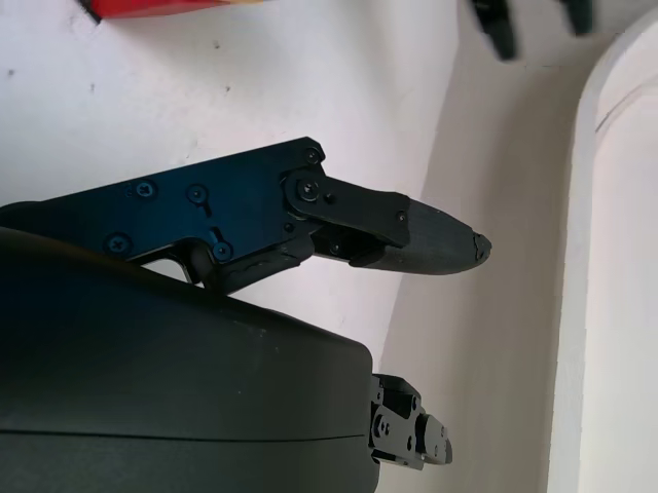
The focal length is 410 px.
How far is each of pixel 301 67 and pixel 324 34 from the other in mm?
54

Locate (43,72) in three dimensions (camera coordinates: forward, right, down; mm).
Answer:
(165, -121, -72)

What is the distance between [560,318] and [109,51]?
2.023 feet

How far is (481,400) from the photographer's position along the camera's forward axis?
68.1 centimetres

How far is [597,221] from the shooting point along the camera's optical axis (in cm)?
86.5

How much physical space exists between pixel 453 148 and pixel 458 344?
1.390 feet

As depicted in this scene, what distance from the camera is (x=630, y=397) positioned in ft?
2.34

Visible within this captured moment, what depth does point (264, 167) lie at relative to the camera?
90mm

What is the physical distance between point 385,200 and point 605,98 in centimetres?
102.8

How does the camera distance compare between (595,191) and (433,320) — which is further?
(595,191)

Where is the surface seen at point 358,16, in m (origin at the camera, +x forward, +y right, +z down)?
(0.437, 0.022, -0.251)

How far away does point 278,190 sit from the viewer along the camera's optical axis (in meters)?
0.09

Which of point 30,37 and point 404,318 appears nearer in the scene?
point 30,37

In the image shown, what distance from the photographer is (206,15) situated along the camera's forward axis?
0.787ft

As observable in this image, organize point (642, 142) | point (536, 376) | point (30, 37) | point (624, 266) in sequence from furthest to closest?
1. point (642, 142)
2. point (624, 266)
3. point (536, 376)
4. point (30, 37)

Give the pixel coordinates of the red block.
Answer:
[155,9]

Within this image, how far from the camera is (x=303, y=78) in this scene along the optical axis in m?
0.35

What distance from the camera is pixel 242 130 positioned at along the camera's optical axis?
0.935 ft
